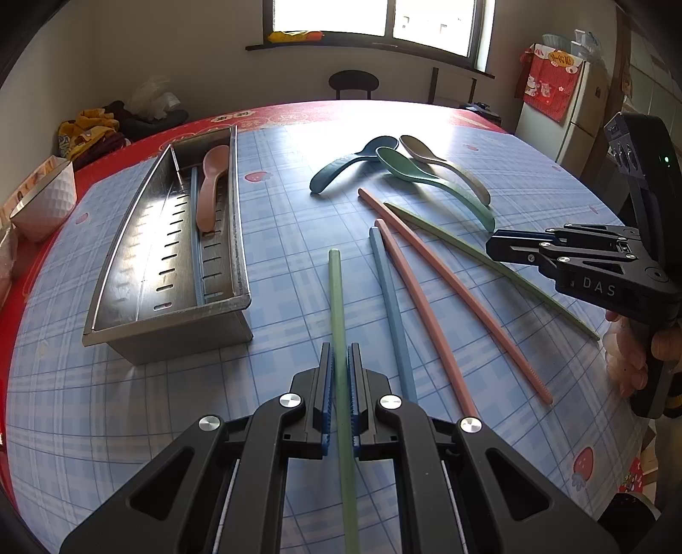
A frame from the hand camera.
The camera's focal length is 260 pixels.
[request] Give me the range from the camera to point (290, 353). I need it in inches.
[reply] 5.2 inches
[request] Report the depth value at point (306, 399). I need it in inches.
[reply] 3.2 inches
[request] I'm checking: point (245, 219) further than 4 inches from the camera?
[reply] yes
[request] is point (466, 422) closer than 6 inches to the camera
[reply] yes
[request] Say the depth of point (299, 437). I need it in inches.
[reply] 2.6 inches
